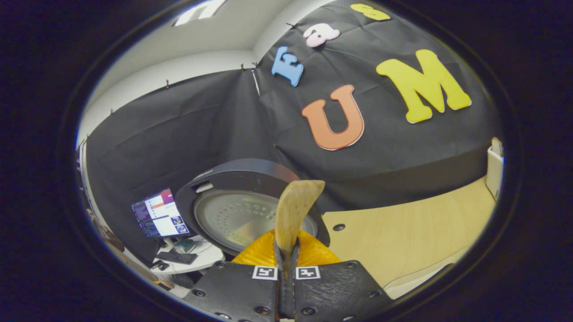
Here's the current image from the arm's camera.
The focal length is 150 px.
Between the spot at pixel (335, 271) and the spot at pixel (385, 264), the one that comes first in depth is the spot at pixel (335, 271).
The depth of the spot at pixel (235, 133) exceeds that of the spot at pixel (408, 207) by 0.615 m.
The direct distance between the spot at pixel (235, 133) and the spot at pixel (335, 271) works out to 1.130 m.
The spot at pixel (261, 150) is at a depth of 1.083 m.
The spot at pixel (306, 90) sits 0.732 m from the camera.
